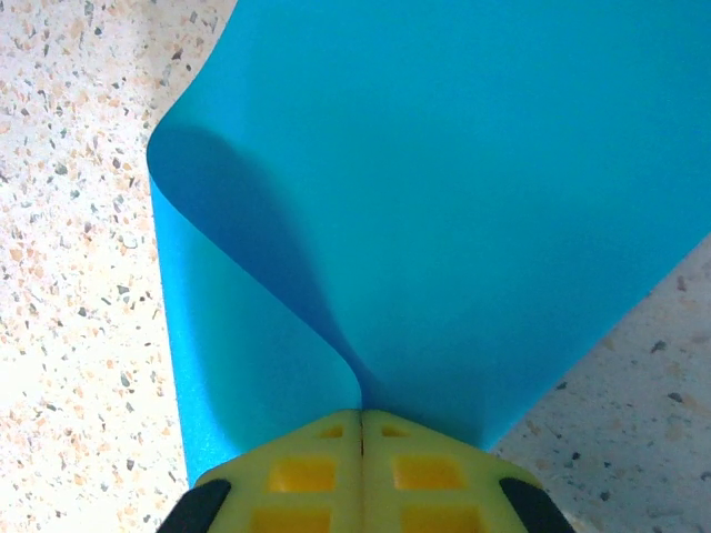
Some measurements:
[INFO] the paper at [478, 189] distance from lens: 0.079 meters
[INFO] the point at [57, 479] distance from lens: 0.135 meters
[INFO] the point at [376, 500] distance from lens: 0.059 meters
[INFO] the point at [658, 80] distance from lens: 0.067 meters
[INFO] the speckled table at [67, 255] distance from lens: 0.122 meters
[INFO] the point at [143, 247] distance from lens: 0.111 meters
